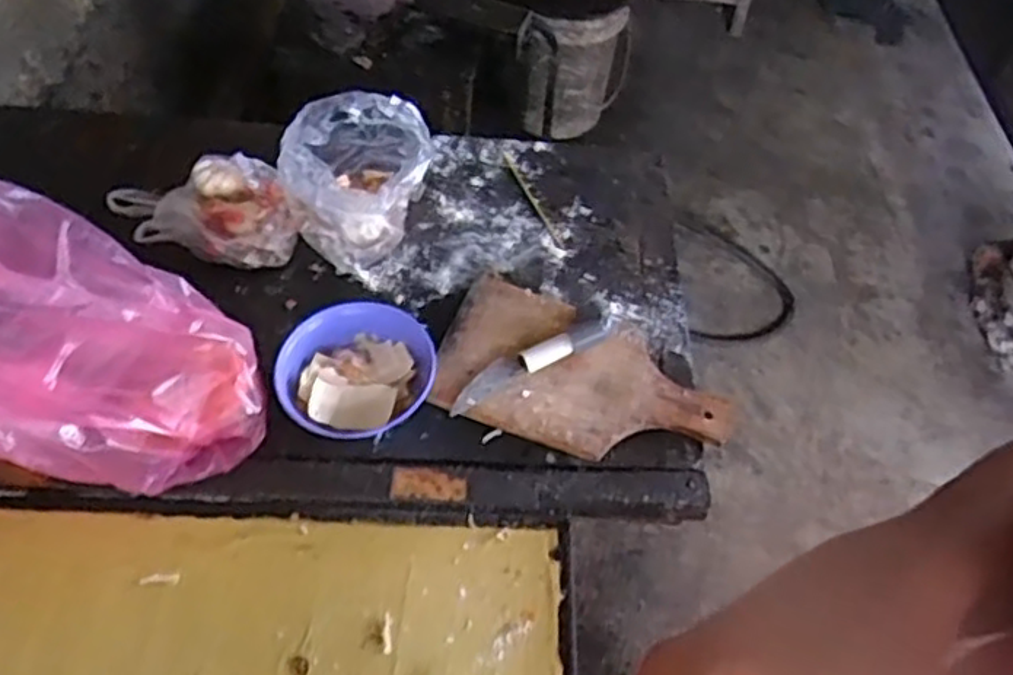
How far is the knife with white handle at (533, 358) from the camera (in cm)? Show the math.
Endpoints: (451, 406), (615, 318)
Real size ≈ 18.4 cm
Size in pixels = √((615 − 451)² + (406 − 318)²) = 186 px
Focal length ≈ 850 px
Distance = focal length × real size / size in pixels = 850 × 18.4 / 186 = 84.1 cm
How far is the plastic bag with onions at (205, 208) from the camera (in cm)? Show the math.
Endpoints: (106, 195), (297, 241)
Real size ≈ 22.0 cm
Size in pixels = √((297 − 106)² + (241 − 195)²) = 196 px
Distance = focal length × real size / size in pixels = 850 × 22.0 / 196 = 95.4 cm
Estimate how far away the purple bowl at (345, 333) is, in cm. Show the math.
Endpoints: (272, 368), (437, 368)
Real size ≈ 15.8 cm
Size in pixels = 437 − 272 = 165 px
Distance = focal length × real size / size in pixels = 850 × 15.8 / 165 = 81.4 cm
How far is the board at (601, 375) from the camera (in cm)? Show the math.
Endpoints: (448, 331), (728, 441)
Real size ≈ 30.2 cm
Size in pixels = √((728 − 448)² + (441 − 331)²) = 301 px
Distance = focal length × real size / size in pixels = 850 × 30.2 / 301 = 85.3 cm
